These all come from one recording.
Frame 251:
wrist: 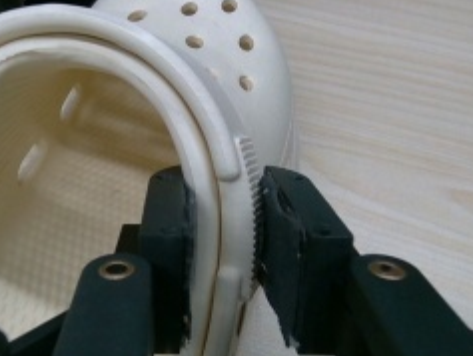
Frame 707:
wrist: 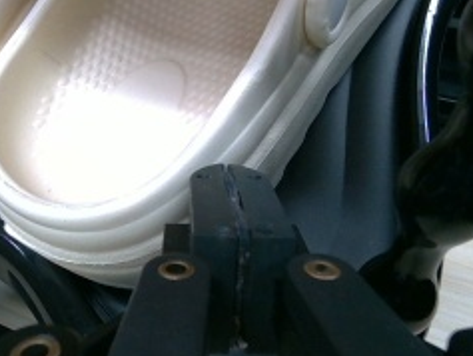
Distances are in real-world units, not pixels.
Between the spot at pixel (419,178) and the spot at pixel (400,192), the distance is 0.2 inches.
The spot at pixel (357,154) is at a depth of 6.2 inches.
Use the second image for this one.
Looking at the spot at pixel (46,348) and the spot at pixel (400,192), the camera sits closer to the spot at pixel (46,348).
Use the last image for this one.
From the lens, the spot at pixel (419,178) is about 3.0 inches away.
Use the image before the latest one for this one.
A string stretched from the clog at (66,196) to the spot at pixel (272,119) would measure 3.5 inches.
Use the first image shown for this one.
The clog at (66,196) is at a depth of 6.9 inches.
